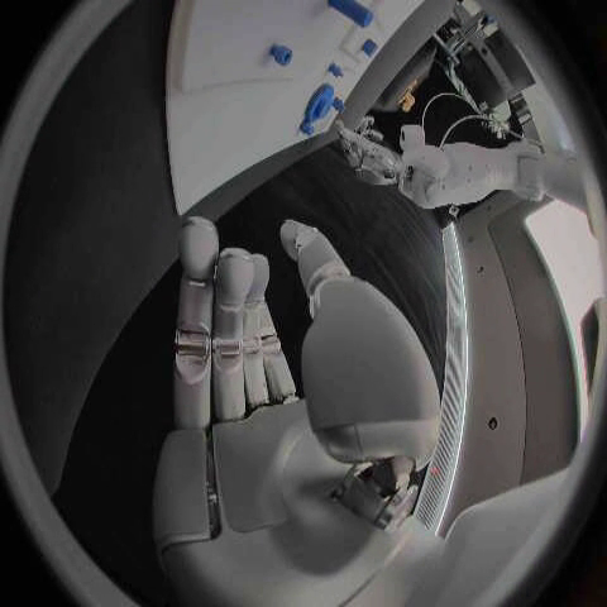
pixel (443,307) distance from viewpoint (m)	1.35
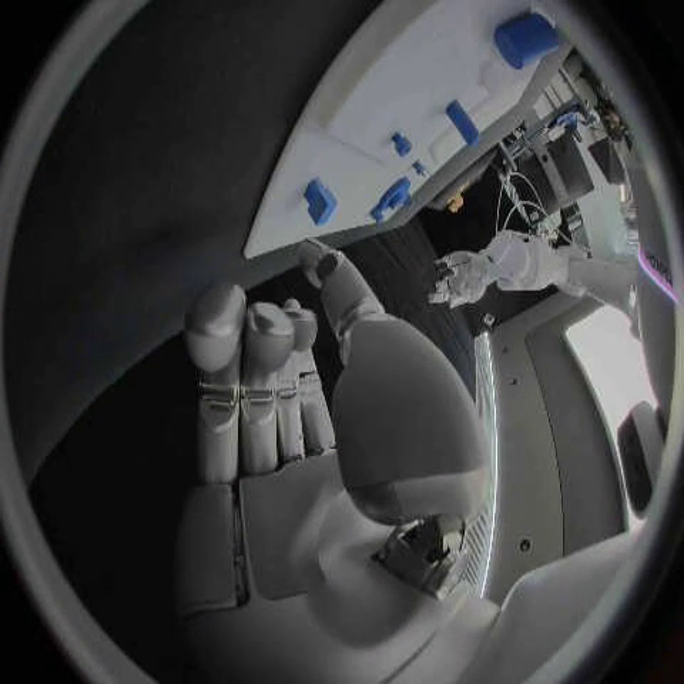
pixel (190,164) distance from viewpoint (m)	0.06
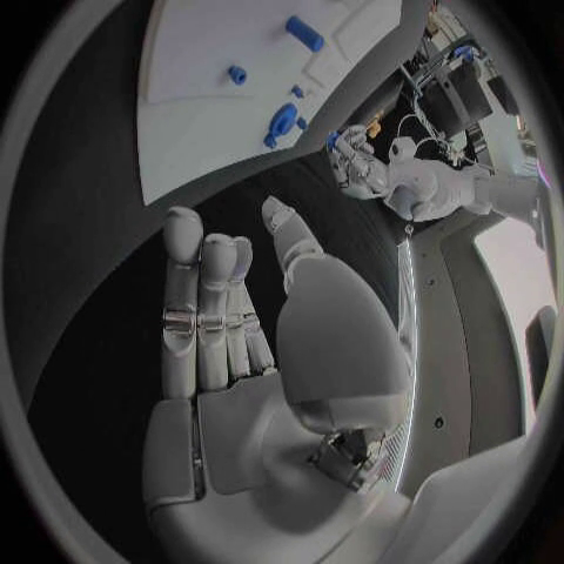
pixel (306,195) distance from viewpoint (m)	1.15
